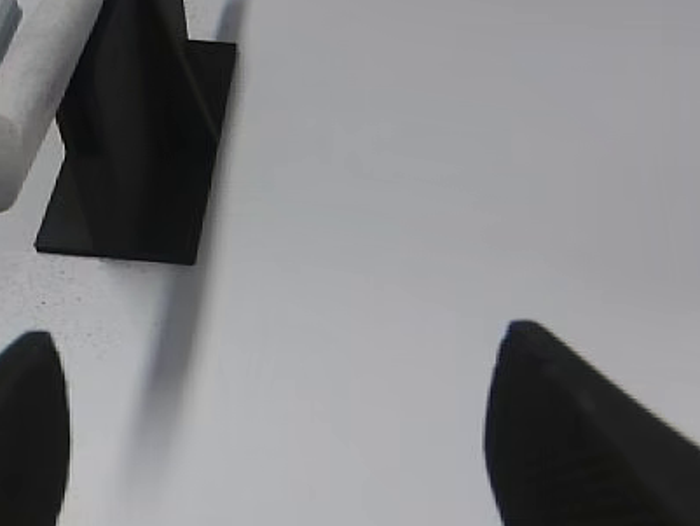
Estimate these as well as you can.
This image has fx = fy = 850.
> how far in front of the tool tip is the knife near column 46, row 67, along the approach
around 18.9 centimetres
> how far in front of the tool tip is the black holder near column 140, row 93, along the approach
around 29.3 centimetres
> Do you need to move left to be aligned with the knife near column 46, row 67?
yes
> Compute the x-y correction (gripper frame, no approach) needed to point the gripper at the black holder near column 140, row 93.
6.2 centimetres left and 4.0 centimetres down
